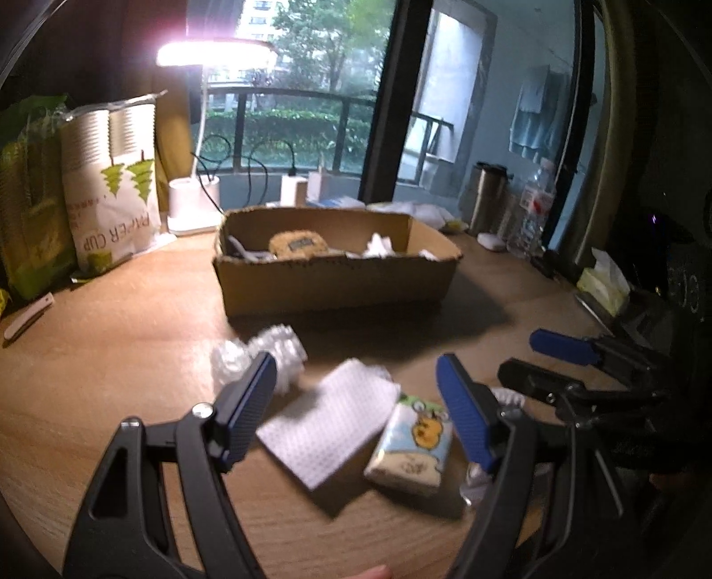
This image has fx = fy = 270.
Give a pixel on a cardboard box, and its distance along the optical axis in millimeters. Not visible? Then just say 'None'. 338,280, 253 mm
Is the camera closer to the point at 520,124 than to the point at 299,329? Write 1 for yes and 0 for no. 0
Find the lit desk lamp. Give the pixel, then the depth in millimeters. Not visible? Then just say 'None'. 196,200, 377 mm
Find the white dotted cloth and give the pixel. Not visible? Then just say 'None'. 329,423
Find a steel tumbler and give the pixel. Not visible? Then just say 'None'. 487,200
